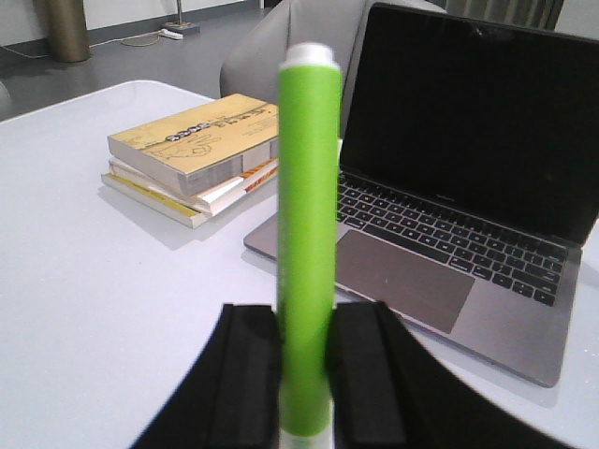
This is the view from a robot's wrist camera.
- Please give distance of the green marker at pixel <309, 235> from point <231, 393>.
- Approximately 0.035 m
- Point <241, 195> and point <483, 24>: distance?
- Approximately 0.317 m
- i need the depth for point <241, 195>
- Approximately 0.534 m
